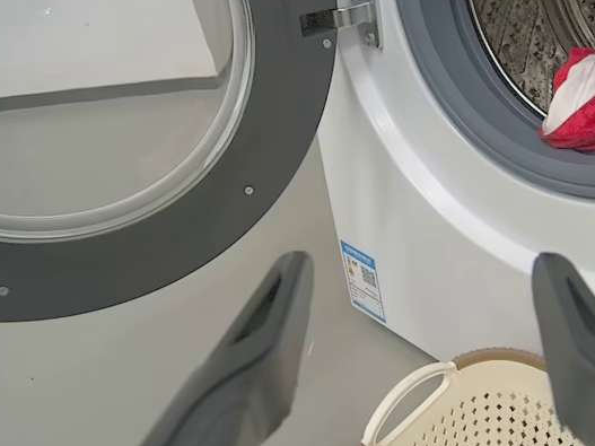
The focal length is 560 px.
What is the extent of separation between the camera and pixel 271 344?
0.281ft

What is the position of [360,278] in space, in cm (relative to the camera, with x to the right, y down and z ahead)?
(8.2, 7.3, 72.3)

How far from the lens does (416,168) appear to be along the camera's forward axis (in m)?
0.54

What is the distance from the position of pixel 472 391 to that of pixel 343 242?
0.867ft

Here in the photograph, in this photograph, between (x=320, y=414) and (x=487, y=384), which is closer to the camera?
(x=487, y=384)

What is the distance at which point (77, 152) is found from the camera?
1.497 feet

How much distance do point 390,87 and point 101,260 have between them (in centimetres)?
30.0

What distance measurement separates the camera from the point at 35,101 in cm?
42.9

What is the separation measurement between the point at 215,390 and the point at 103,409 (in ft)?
2.45

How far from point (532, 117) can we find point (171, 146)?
31.9 cm

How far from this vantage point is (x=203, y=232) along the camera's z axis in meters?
0.52

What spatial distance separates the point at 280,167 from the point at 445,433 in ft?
0.97

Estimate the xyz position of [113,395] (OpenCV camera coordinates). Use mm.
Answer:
(-236, 226, 777)

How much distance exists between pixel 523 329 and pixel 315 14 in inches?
13.61

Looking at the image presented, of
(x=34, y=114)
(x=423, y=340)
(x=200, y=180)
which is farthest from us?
(x=423, y=340)

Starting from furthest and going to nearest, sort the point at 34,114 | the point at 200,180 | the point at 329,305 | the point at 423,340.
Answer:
the point at 329,305 > the point at 423,340 > the point at 200,180 > the point at 34,114

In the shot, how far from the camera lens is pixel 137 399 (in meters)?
0.76

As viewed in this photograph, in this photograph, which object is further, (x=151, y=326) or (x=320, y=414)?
(x=151, y=326)

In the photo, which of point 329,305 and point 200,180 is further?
point 329,305

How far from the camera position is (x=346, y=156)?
0.62m

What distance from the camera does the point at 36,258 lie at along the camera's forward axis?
0.47m

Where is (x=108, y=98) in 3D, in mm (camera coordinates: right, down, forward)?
(-138, -93, 448)

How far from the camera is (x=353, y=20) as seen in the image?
0.51m
